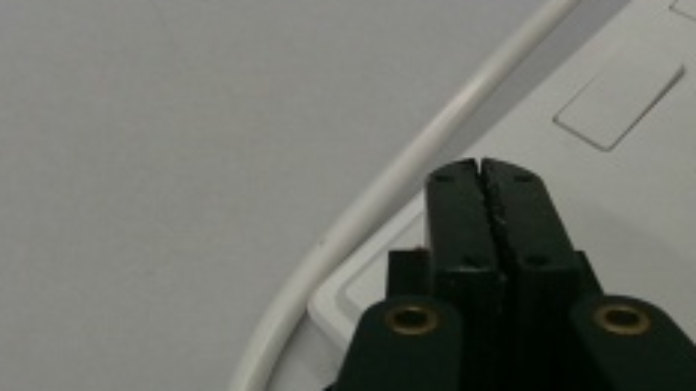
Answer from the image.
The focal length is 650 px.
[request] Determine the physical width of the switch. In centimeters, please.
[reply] 1.3 centimeters
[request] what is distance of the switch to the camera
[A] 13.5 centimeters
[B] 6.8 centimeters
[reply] [A]
